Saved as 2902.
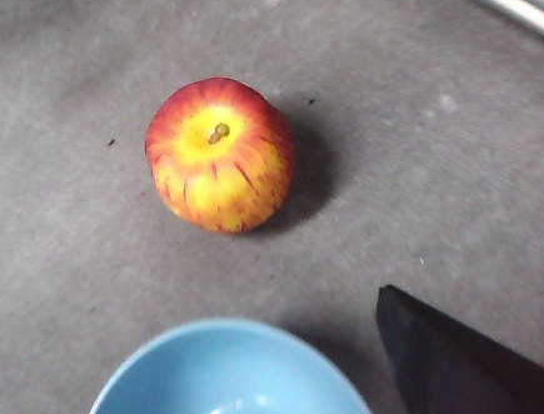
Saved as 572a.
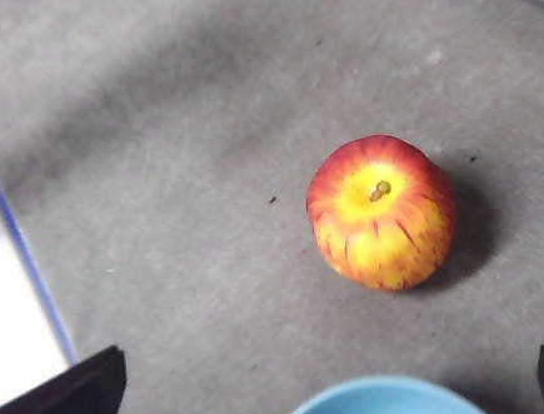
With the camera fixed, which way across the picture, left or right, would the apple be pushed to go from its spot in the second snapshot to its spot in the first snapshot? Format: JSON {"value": "left"}
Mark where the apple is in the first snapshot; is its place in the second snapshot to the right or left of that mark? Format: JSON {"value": "right"}
